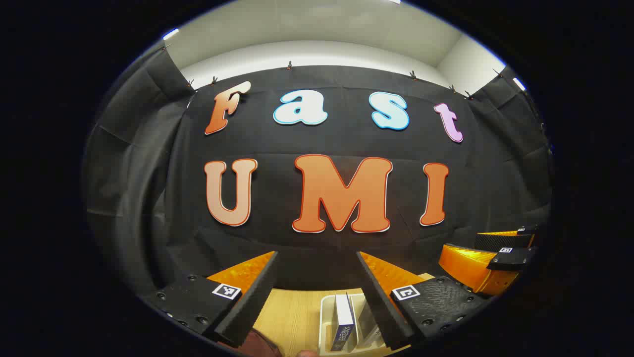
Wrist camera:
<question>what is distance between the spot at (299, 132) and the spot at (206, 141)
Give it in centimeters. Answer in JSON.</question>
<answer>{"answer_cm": 50.0}</answer>
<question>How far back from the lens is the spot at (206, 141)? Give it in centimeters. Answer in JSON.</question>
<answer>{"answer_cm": 66.2}</answer>
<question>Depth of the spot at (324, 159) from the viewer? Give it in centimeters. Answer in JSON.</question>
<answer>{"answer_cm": 58.4}</answer>
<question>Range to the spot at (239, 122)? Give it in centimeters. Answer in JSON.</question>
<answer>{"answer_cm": 64.4}</answer>
